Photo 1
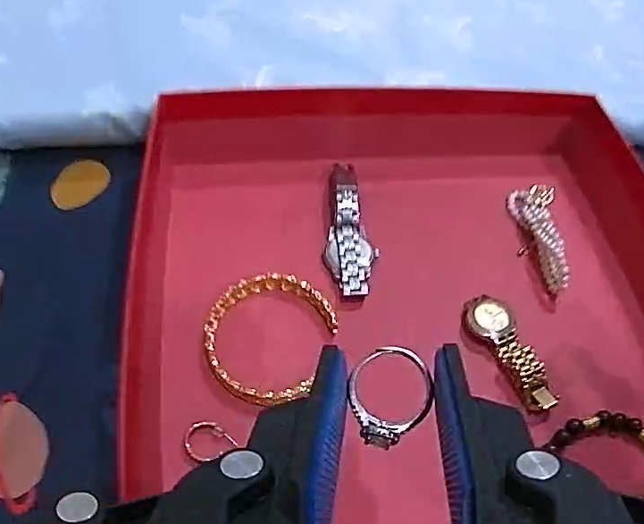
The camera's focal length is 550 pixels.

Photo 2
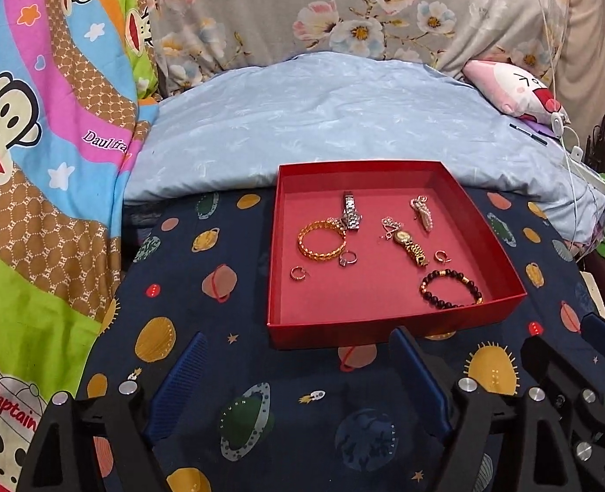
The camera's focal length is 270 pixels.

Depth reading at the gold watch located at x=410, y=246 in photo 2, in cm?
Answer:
Around 29.8 cm
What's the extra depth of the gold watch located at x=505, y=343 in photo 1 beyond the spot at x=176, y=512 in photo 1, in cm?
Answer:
Around 16.4 cm
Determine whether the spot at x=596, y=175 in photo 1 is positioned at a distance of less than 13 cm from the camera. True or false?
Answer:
False
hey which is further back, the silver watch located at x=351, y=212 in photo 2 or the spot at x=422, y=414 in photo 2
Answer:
The silver watch located at x=351, y=212 in photo 2
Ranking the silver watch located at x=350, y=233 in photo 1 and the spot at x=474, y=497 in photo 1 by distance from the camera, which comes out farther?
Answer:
The silver watch located at x=350, y=233 in photo 1
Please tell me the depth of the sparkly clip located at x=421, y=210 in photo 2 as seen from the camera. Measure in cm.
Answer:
Around 33.4 cm
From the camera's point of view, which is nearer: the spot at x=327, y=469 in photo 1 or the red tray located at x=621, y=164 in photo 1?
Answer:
The spot at x=327, y=469 in photo 1
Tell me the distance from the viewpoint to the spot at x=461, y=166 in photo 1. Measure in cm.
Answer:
Around 30.0 cm
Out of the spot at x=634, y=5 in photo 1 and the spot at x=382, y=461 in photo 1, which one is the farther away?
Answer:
The spot at x=634, y=5 in photo 1
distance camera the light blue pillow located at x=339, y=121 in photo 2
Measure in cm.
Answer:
Around 50.0 cm
